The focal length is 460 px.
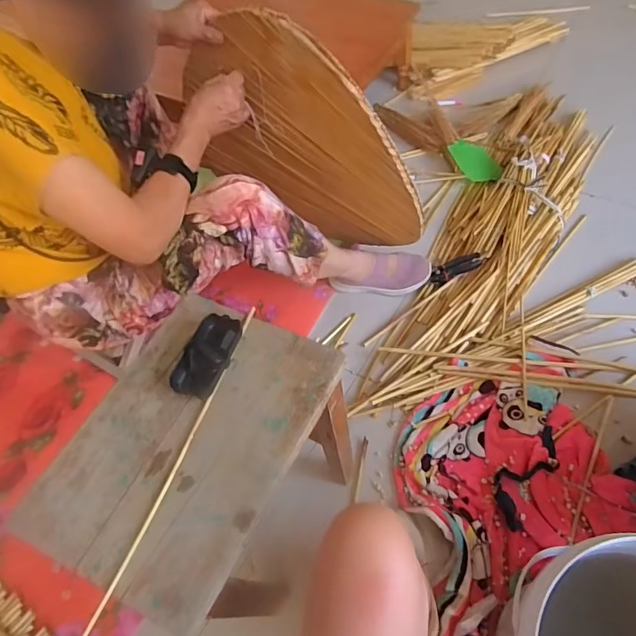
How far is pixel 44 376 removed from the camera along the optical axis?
3.941 feet

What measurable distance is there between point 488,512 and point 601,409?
1.164 feet

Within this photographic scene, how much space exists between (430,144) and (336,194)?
1.907ft

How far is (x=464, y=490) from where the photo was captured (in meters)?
0.84

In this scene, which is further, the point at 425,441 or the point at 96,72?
the point at 425,441

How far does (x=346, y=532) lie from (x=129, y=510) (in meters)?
0.25

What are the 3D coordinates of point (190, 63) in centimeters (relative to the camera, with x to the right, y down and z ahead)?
(-23.7, -48.0, 102.3)

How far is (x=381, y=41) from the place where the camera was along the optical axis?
148.7 centimetres

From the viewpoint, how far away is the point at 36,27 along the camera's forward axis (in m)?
0.72

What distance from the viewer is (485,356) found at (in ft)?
3.34

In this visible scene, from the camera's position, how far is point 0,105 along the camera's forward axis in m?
0.63

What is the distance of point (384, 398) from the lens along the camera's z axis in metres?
0.98

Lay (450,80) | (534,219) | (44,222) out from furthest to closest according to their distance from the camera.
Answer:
(450,80), (534,219), (44,222)

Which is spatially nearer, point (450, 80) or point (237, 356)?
point (237, 356)

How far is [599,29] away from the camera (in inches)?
74.09

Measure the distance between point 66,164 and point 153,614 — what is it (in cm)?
57.1

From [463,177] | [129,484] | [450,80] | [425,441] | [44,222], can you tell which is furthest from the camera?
[450,80]

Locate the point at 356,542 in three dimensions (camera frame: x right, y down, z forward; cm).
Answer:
(3.7, 21.6, 40.8)

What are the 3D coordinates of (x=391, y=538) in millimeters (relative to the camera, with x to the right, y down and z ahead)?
(72, 216, 412)

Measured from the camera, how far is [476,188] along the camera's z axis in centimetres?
134.8

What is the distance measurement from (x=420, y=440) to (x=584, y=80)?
64.10 inches

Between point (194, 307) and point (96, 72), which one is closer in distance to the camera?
point (194, 307)

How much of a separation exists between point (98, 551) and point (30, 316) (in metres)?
0.54
